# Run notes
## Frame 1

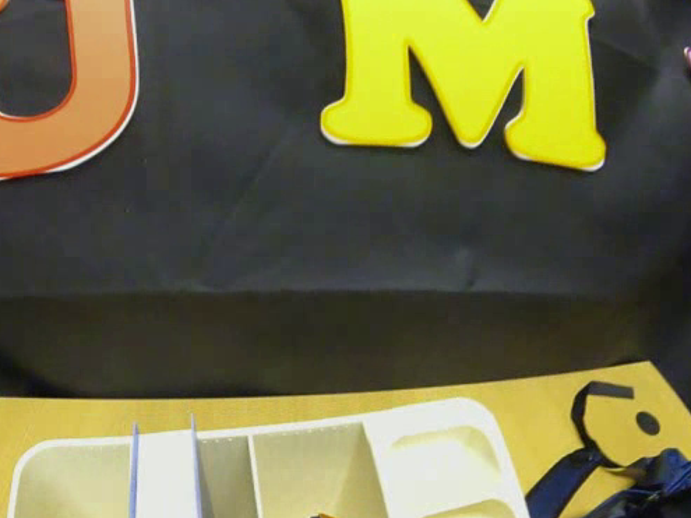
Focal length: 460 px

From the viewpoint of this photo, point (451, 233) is 498mm away.
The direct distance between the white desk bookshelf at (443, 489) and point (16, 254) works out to 485mm.
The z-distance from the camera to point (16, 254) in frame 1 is 385mm.
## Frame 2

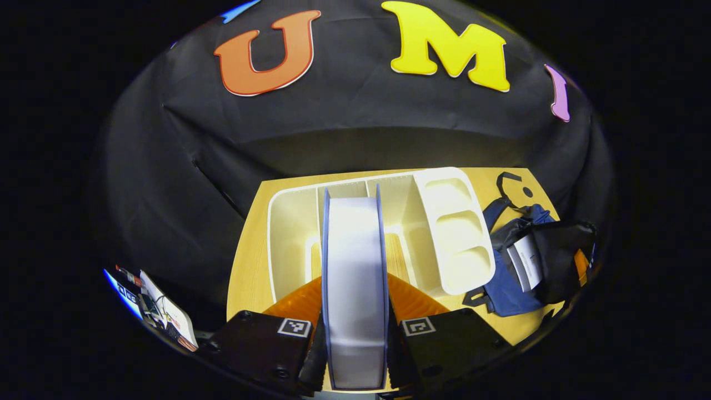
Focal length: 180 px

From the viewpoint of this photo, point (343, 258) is 119mm away.
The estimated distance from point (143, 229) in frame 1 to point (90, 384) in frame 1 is 263mm.
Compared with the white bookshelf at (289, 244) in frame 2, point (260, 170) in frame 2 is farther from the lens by 260mm.
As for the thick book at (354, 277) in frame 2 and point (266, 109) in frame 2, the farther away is point (266, 109) in frame 2.
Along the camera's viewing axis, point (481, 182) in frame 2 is 488mm out.
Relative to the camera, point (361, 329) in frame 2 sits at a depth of 82mm.
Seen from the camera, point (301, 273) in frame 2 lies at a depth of 318mm.
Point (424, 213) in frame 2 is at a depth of 264mm.
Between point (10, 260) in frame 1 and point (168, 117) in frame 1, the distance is 251mm.
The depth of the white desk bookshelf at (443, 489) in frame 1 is 260mm.
